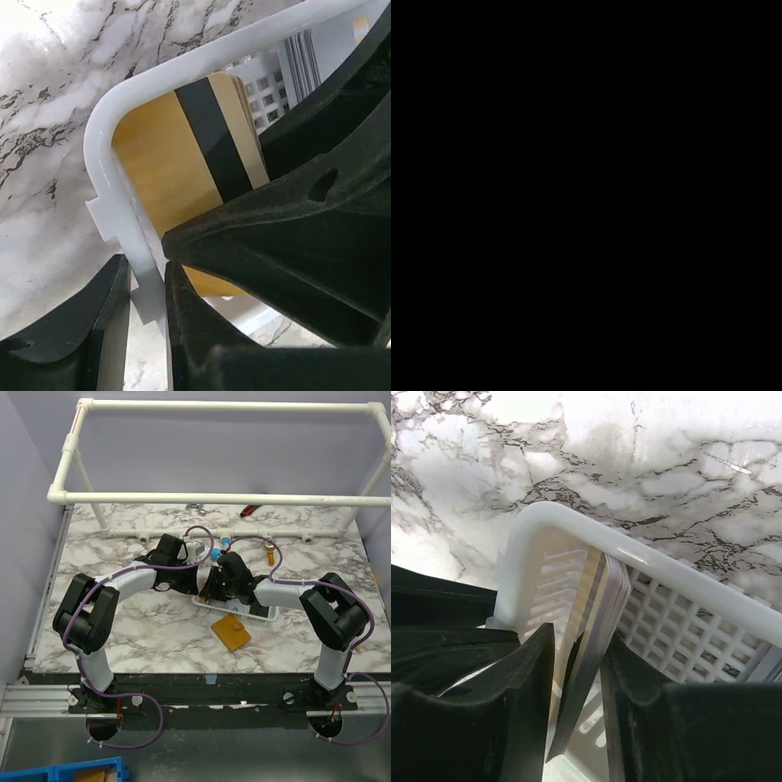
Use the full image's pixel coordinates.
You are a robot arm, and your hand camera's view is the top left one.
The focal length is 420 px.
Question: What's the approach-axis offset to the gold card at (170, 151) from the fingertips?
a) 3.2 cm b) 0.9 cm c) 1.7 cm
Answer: a

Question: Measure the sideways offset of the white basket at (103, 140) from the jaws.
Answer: left 1.1 cm

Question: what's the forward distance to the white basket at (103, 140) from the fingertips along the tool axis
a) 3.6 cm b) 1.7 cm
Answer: b

